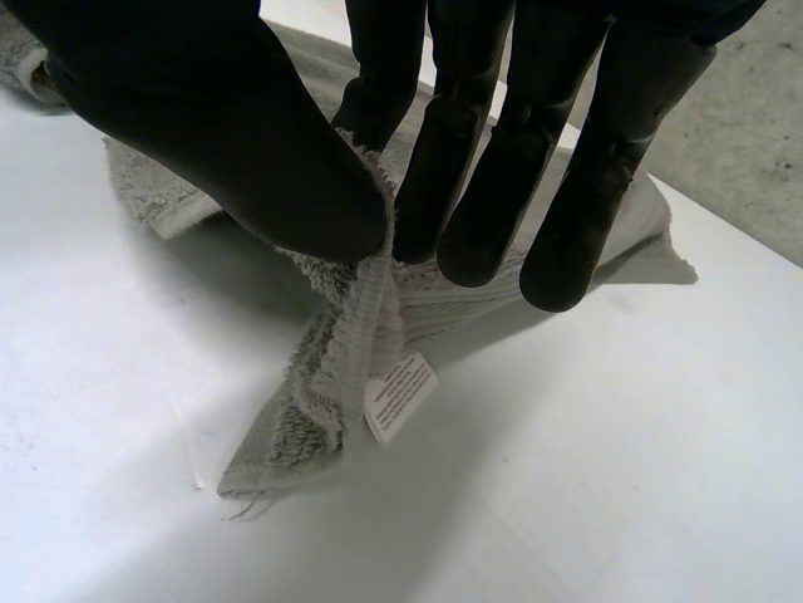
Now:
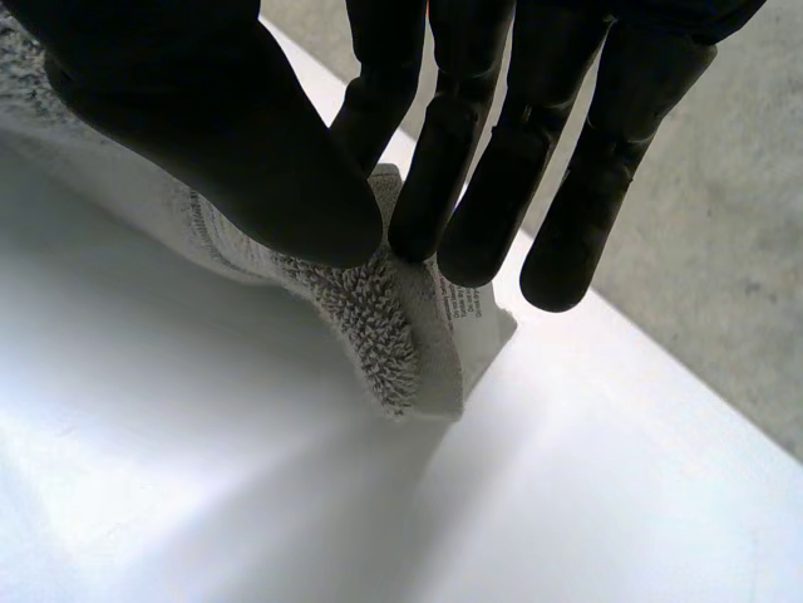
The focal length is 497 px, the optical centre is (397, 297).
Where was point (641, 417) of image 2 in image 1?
out of view
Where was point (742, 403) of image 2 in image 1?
out of view
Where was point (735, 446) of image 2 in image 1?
out of view
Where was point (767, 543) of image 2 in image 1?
out of view
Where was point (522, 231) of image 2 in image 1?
[715, 215]
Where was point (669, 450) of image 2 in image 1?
out of view
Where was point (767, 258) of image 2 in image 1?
out of view
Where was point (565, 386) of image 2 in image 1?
out of view
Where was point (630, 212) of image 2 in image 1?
out of view
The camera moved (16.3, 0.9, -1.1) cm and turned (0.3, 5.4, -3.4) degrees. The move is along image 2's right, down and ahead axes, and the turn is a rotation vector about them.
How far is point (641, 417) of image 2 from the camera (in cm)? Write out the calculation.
Same point in image 1: out of view, so can't triangulate
Depth by eye ≈ 44.4 cm
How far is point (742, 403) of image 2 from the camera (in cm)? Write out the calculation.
Same point in image 1: out of view, so can't triangulate
Depth by eye ≈ 51.9 cm
